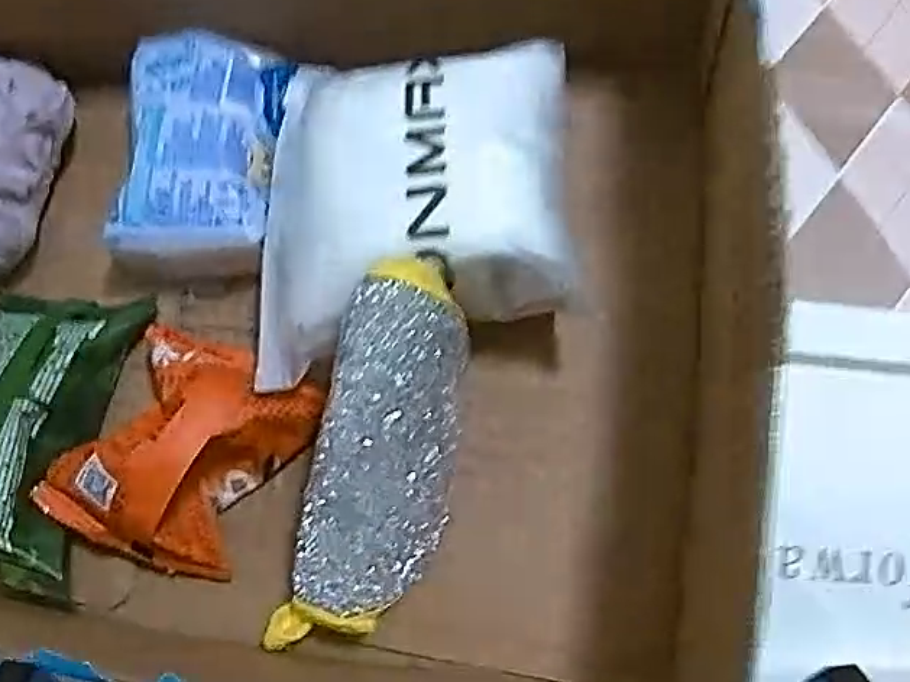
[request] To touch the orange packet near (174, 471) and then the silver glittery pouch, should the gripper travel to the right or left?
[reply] Right
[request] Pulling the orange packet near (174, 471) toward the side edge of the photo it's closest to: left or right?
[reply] Left
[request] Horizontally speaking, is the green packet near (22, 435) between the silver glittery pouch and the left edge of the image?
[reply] Yes
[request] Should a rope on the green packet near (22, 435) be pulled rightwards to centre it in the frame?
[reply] Yes
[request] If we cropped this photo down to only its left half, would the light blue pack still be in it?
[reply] Yes
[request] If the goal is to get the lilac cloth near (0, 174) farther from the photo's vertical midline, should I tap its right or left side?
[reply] Right
